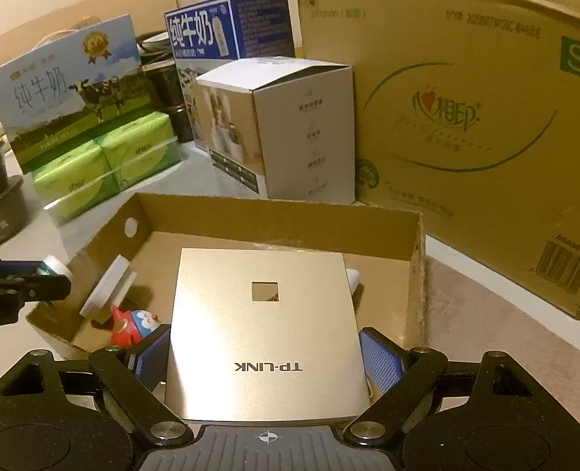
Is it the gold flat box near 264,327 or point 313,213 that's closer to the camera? the gold flat box near 264,327
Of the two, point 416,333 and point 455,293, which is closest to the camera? point 416,333
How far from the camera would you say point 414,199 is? 14.6 inches
